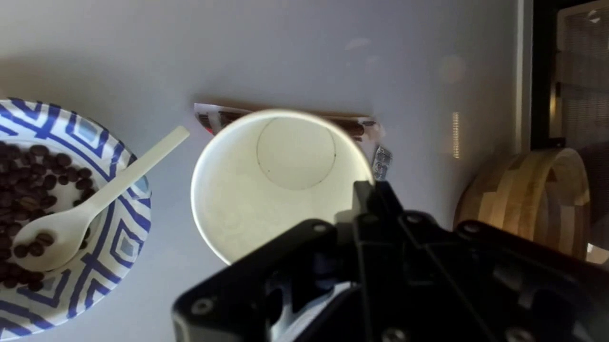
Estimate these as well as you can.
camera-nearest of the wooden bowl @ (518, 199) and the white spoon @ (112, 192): The white spoon
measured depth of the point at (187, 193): 12.6 inches
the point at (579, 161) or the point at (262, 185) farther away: The point at (579, 161)
